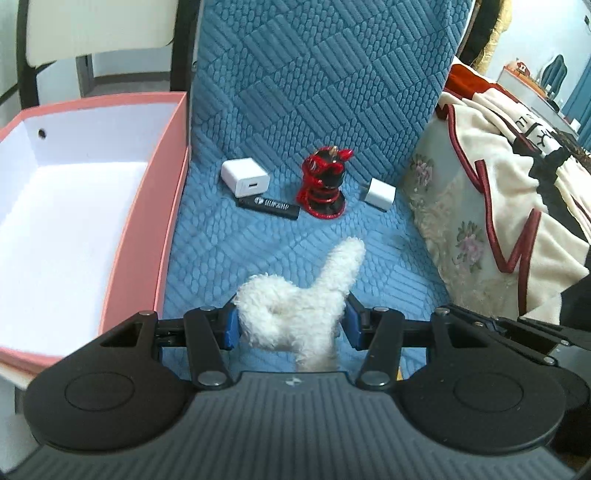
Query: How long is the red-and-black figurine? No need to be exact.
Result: It's 10 cm long.
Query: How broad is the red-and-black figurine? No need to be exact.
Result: Something like 5 cm.
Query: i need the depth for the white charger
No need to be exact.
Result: Estimated at 35 cm.
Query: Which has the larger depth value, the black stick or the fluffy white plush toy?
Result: the black stick
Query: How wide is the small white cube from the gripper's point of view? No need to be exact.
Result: Maybe 4 cm.
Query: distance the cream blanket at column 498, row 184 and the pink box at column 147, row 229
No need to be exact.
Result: ~38 cm
